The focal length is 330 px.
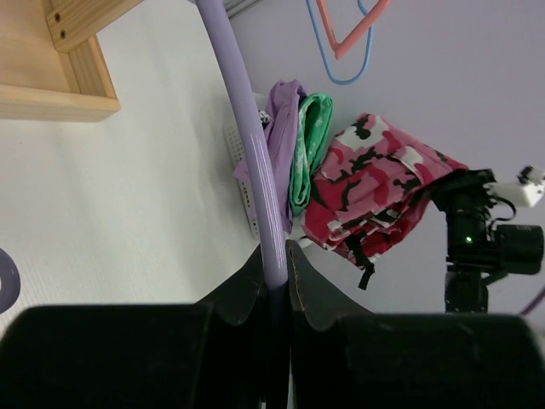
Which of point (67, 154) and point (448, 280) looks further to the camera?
point (448, 280)

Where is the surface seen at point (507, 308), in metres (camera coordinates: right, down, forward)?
(0.536, 0.240, 0.766)

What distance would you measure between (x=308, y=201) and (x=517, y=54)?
54.1 cm

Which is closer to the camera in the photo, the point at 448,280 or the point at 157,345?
the point at 157,345

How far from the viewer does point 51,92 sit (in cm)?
37.7

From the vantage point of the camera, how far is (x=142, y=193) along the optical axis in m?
0.516

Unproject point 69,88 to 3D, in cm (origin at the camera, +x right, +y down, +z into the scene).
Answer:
(-28.0, -15.8, 44.4)

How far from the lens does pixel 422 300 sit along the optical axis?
85.6 cm

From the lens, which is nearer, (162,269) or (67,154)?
(67,154)

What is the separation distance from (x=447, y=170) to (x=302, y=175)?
0.839ft

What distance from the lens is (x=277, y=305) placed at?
0.315 ft

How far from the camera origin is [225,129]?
30.32 inches

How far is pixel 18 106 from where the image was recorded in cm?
35.6

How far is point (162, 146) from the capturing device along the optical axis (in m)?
0.578

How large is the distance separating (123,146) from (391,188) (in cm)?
44.9

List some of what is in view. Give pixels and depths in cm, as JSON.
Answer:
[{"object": "trousers", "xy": [374, 187], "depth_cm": 61.1}]

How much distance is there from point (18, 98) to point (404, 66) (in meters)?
0.755

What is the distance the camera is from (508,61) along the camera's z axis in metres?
0.701
